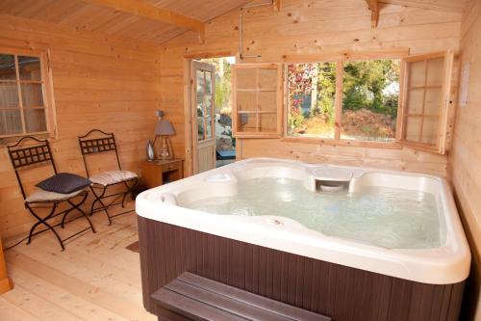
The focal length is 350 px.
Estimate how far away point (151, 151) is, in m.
4.312
